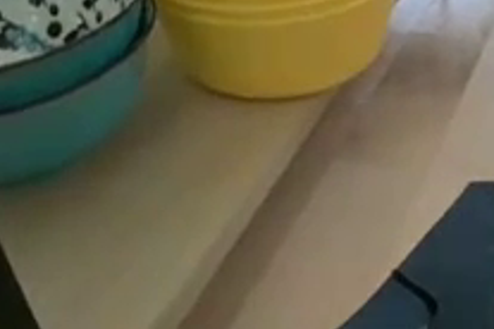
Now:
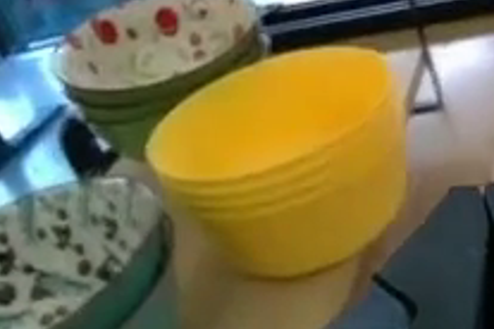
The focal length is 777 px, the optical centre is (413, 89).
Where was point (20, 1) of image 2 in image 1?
out of view
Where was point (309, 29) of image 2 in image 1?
out of view
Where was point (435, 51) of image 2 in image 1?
out of view
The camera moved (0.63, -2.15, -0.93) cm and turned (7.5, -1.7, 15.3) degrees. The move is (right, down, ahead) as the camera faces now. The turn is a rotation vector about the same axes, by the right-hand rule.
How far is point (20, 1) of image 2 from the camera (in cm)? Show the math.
In image 1: out of view, so can't triangulate
Depth by eye ≈ 357.7 cm
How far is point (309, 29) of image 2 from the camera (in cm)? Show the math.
In image 1: out of view, so can't triangulate
Depth by eye ≈ 73.8 cm
